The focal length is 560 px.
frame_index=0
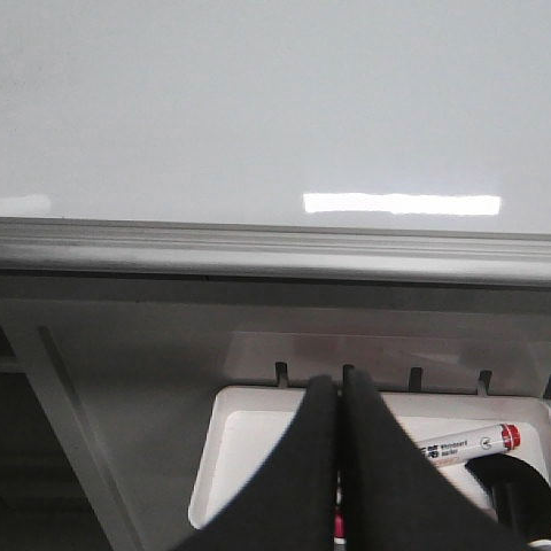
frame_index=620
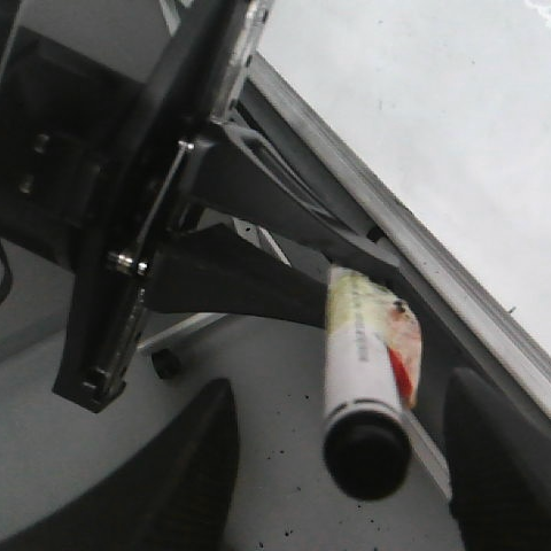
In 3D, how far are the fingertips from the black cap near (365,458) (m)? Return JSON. {"estimate_m": 0.025}
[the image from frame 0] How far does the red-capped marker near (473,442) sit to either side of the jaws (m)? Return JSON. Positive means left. {"left_m": -0.078}
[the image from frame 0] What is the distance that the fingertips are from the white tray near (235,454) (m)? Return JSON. {"estimate_m": 0.232}
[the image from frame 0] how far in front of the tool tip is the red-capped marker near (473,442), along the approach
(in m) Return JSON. {"estimate_m": 0.170}
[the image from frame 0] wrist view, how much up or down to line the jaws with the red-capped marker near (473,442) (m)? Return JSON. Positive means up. {"up_m": -0.141}
